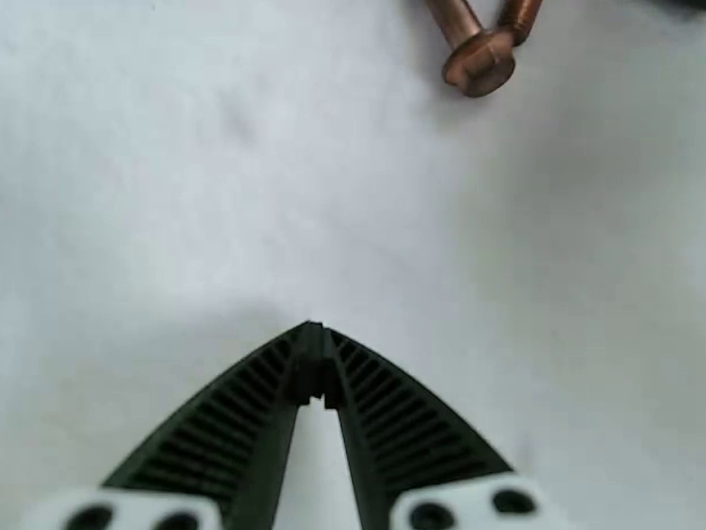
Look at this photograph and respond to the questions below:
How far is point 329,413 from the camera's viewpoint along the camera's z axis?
0.454 feet

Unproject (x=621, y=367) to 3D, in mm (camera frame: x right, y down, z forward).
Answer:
(71, 27, 137)

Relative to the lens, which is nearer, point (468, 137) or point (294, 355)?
point (294, 355)

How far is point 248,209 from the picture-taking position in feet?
0.489

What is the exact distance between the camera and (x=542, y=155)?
14.6 cm

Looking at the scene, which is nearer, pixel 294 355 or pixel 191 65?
pixel 294 355

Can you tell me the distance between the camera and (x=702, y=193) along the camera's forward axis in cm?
14.2

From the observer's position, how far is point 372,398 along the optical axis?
4.07 inches

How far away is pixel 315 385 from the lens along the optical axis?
118 mm

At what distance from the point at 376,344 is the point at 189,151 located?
79 millimetres

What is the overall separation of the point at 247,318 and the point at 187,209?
0.121 ft

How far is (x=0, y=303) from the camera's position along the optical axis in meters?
0.150

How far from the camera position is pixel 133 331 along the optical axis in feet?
0.480

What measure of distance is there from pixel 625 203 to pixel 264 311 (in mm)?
104

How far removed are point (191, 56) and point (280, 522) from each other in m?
0.136

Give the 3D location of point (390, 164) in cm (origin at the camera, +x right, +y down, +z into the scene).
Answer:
(1.1, -2.9, 14.8)

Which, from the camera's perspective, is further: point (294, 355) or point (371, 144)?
point (371, 144)

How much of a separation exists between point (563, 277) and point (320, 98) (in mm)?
86

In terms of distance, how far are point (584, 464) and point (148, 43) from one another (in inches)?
6.81

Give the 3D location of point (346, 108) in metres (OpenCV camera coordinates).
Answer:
(-0.002, -0.046, 0.151)

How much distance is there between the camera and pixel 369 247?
0.477 ft
